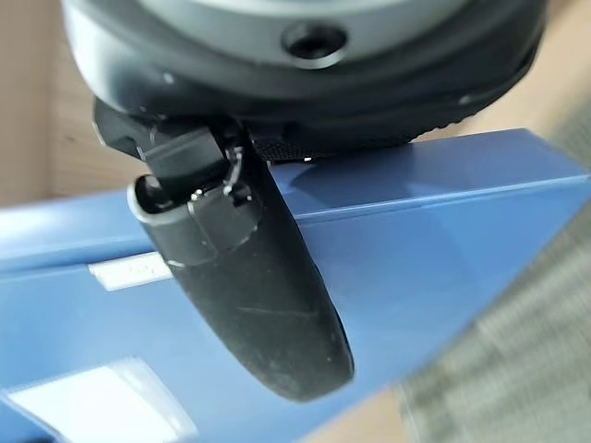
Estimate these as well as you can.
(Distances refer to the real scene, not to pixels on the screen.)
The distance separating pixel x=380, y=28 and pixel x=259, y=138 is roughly 34 millimetres.
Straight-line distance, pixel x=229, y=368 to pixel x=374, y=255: 85 millimetres.
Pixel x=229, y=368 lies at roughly 126 millimetres from the camera.
